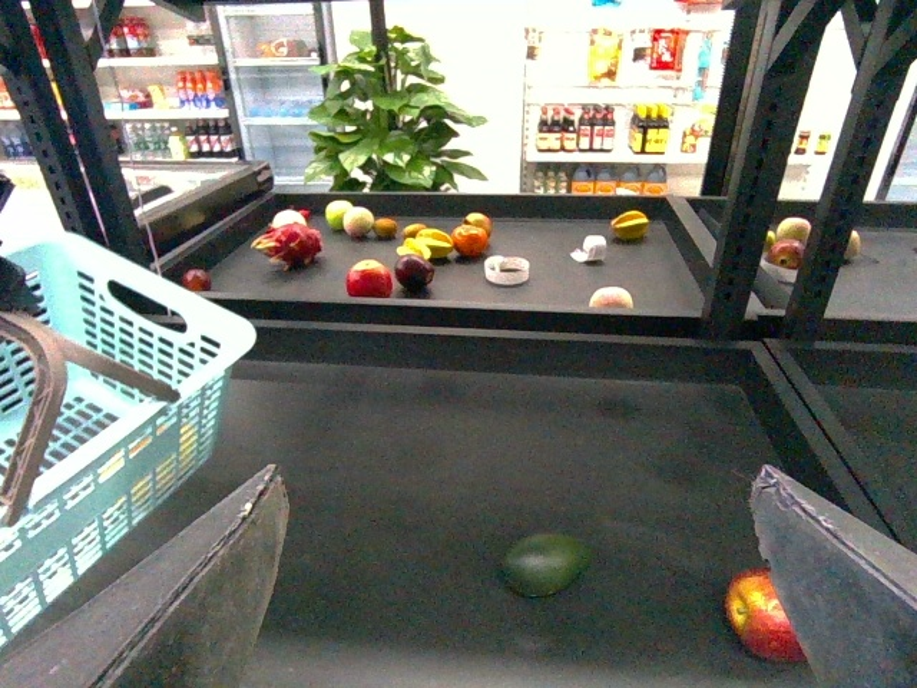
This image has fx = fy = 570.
**Question:** Check the distance from my fingertips to the basket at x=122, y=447. [cm]
**Answer:** 43.7cm in a straight line.

